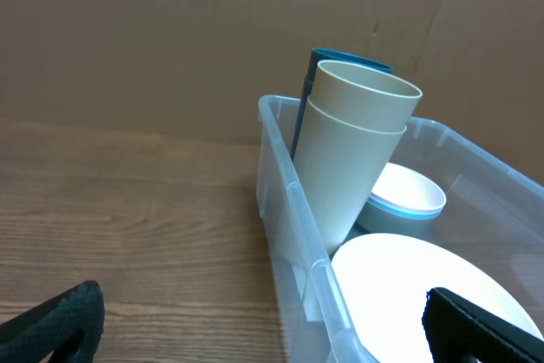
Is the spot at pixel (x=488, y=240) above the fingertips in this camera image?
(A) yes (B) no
A
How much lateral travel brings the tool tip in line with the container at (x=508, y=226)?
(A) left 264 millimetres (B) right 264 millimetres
B
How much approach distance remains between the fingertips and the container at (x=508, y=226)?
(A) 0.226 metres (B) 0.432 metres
A
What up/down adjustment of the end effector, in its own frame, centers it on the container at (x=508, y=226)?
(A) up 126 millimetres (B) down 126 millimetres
B
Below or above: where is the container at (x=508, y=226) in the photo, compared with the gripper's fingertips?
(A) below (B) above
B
